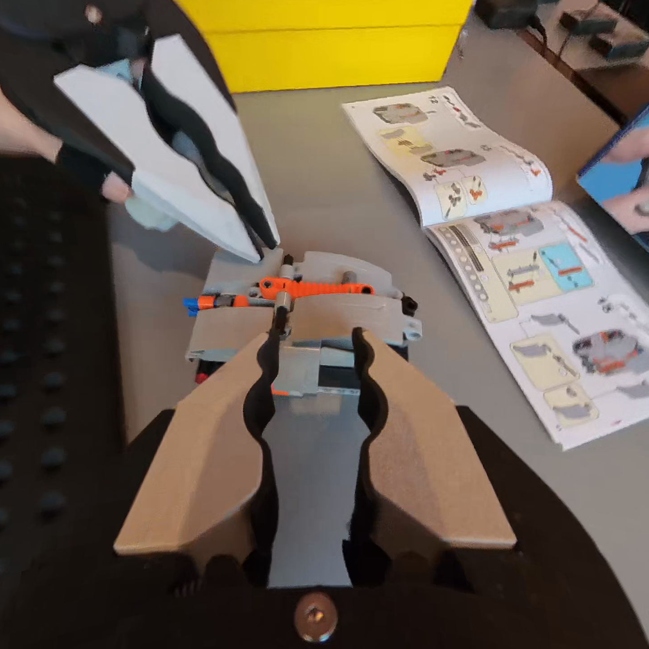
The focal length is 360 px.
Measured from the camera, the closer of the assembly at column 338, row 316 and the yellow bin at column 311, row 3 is the assembly.
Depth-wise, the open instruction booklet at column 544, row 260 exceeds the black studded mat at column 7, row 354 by 8.4 cm.
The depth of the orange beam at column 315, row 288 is 18.2 cm.
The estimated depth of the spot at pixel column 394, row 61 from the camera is 40.1 cm.
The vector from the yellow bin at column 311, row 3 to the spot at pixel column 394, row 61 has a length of 10.0 cm.
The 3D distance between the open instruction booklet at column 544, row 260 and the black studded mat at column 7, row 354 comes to 35.6 cm.
